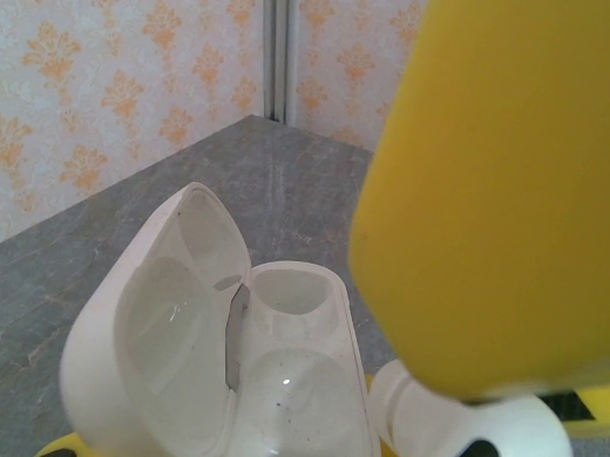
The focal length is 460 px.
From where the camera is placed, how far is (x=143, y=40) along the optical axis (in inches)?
20.14

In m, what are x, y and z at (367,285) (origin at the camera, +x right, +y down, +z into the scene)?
(0.005, 0.005, 0.038)

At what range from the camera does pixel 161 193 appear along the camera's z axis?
530mm

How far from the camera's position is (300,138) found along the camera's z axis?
665 mm

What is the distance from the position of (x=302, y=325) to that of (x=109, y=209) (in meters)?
0.47

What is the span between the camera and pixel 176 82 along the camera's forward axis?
0.57m

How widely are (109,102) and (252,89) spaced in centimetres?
26.2

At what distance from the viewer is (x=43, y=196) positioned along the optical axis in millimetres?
472

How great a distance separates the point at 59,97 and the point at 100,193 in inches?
4.65

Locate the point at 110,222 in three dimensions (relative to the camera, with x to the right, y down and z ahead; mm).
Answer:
(-207, -7, 483)

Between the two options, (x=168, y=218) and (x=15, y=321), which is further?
(x=15, y=321)

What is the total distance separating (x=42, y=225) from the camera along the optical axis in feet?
1.55

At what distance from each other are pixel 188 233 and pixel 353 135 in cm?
66.2

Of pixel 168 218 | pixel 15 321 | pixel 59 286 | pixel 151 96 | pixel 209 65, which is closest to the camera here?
pixel 168 218

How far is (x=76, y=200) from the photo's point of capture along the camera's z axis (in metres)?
0.51

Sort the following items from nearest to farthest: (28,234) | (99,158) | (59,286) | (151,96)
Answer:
(59,286)
(28,234)
(99,158)
(151,96)

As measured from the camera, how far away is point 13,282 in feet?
1.32

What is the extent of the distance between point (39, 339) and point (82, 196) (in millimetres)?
205

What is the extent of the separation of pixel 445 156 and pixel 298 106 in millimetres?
746

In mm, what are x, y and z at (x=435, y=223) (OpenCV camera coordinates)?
(9, 0, 32)

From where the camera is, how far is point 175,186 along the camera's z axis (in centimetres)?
54.4

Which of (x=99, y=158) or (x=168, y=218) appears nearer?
(x=168, y=218)

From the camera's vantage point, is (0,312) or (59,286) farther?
(59,286)
